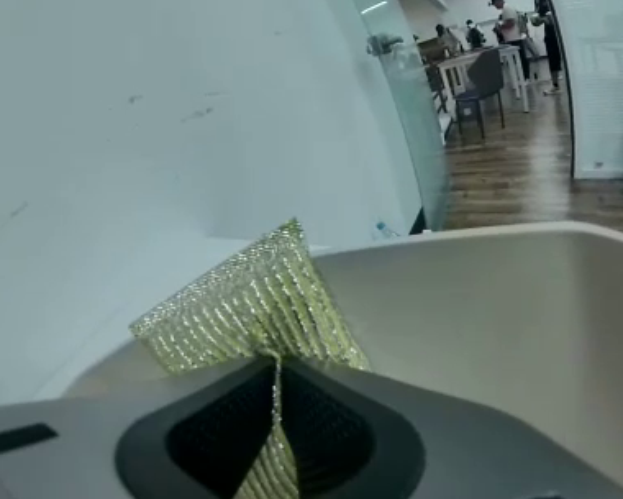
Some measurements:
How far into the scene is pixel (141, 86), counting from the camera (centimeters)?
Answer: About 35.0 centimeters
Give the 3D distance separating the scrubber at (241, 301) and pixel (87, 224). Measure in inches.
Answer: About 15.8 inches
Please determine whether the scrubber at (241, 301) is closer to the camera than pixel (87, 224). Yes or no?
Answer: Yes
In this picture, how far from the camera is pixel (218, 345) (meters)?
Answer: About 0.110 meters
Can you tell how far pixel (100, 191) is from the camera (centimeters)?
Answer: About 32.7 centimeters
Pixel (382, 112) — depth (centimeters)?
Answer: About 104.3 centimeters
